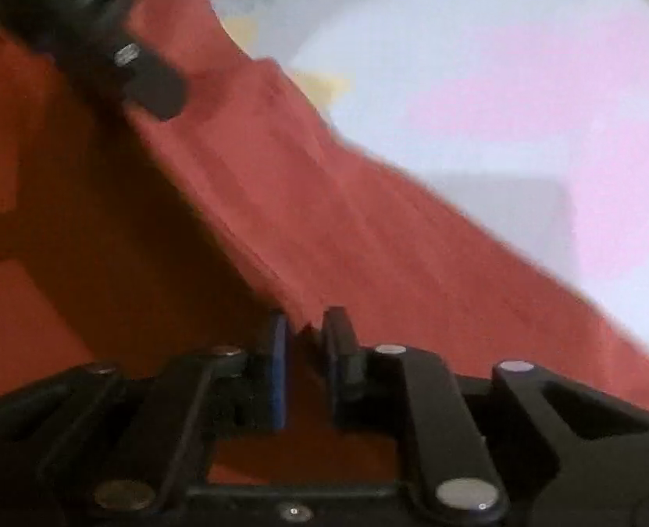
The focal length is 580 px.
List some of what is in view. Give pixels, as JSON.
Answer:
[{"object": "pants", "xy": [357, 226]}]

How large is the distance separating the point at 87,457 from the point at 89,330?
0.138 m

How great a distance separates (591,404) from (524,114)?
26.1 centimetres

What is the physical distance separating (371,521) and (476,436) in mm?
21

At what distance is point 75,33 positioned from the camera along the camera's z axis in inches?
5.09

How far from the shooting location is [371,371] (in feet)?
0.335

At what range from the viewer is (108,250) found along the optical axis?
0.708 ft

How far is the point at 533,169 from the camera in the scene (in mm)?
281

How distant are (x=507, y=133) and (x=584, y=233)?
0.240 feet

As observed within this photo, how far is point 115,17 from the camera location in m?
0.135

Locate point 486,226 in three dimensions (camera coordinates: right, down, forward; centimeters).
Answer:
(7.3, -1.6, 25.6)

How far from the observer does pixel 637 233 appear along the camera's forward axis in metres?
0.258

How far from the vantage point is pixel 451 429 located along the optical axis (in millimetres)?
74

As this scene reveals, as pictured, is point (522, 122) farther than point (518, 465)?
Yes

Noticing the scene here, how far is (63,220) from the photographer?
222 millimetres

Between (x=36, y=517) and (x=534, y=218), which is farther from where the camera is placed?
(x=534, y=218)

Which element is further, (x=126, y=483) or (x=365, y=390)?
(x=365, y=390)

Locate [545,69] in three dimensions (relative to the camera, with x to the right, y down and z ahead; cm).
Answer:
(14.1, -11.9, 33.8)
